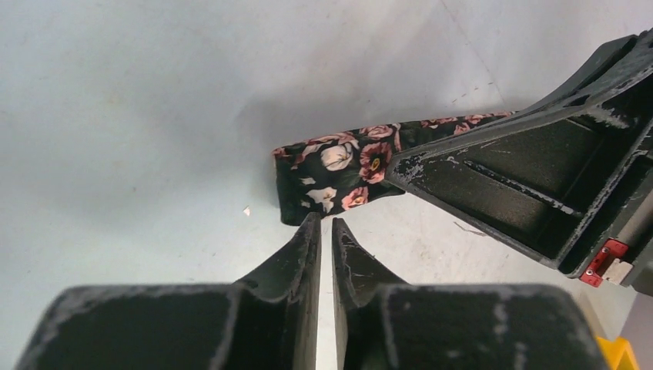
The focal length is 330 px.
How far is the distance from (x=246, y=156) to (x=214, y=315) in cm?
13.5

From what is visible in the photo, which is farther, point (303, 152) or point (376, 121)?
point (376, 121)

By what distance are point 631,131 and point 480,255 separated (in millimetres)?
200

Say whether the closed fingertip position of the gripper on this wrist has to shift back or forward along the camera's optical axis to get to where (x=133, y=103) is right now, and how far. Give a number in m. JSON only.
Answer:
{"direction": "back", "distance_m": 0.019}

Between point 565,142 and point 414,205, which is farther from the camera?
point 414,205

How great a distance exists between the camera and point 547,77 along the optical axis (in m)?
0.306

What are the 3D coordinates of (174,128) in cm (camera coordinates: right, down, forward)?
(-6.6, -2.5, 14.1)

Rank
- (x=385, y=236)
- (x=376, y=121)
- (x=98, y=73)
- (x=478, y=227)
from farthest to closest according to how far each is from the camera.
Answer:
1. (x=385, y=236)
2. (x=376, y=121)
3. (x=478, y=227)
4. (x=98, y=73)

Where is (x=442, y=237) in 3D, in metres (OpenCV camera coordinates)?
(0.091, 0.041, 0.264)

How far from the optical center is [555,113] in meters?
0.130

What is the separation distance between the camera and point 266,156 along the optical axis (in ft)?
0.546

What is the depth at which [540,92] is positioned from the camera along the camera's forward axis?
0.997 feet

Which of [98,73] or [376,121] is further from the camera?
[376,121]

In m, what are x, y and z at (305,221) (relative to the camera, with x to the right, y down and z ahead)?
(-0.009, 0.014, 0.134)

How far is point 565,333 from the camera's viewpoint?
3.2 centimetres

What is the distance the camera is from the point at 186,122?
0.469ft

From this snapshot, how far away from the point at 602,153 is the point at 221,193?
0.538ft

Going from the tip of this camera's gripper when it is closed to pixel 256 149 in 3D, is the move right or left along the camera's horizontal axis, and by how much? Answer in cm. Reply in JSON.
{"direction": "left", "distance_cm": 3.3}

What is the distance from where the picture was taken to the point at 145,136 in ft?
0.444

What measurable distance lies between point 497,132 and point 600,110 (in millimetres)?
36

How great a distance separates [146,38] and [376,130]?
0.379 ft

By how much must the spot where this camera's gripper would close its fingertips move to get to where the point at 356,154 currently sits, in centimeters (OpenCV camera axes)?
(1.6, -3.3, 1.0)

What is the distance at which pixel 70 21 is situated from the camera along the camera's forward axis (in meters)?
0.115

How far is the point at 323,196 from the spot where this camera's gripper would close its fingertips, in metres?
0.014

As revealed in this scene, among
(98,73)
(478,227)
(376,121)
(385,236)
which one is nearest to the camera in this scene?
(98,73)

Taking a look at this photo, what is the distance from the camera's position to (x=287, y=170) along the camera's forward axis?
0.499 ft
